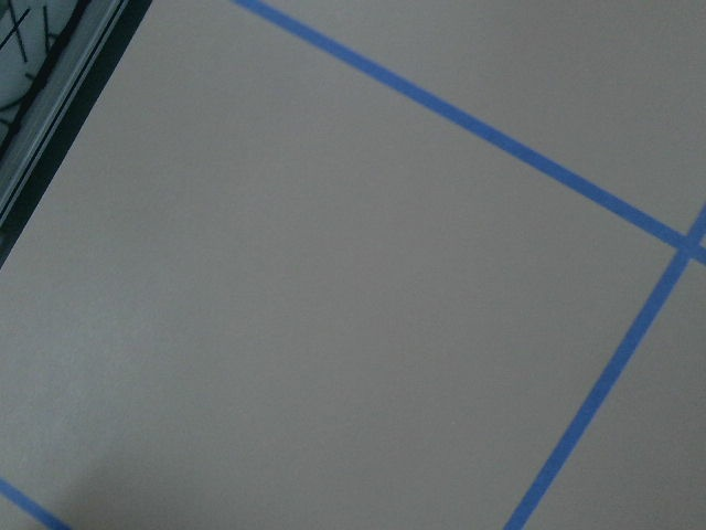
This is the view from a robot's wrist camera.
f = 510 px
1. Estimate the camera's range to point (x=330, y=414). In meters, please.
Around 0.355 m.
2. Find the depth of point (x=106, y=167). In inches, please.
14.6 in or so.
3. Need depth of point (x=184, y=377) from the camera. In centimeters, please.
Approximately 36.4 cm.
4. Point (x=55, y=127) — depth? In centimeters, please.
Close to 37.6 cm.
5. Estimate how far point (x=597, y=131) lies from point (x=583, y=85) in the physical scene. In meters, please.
It's about 0.033 m.
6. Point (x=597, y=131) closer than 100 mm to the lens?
No
